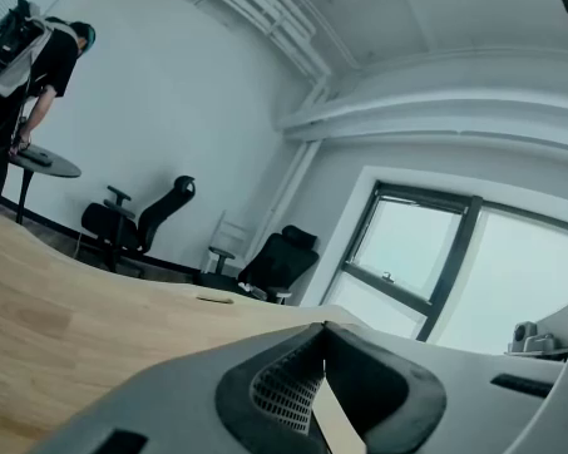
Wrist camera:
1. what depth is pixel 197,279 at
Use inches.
It's roughly 50.3 inches from the lens.
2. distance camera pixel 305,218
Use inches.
75.5 inches, roughly.
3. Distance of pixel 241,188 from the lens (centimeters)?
About 214.4 centimeters.
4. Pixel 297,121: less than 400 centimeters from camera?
Yes
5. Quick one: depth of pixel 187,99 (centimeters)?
159.8 centimeters or so.
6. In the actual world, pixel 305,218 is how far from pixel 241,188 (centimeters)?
About 81.5 centimeters, straight-line.
